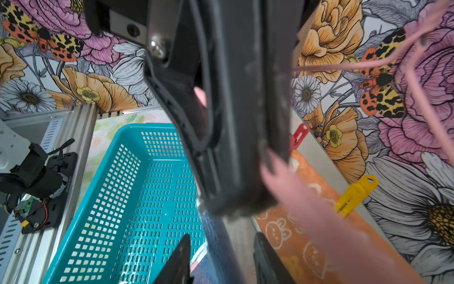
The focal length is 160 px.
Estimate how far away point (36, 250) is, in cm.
34.3
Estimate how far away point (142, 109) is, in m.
0.60
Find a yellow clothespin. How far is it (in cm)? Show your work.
Pixel: (353, 194)
Endpoints: (348, 186), (363, 200)
Size in the image = √((363 - 348)² + (200 - 186)²) = 21 px
Physical size ≈ 1.9 cm
Distance = focal length × physical size / size in the image = 160 × 1.9 / 21 = 14.5 cm
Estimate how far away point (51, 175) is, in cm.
37.9
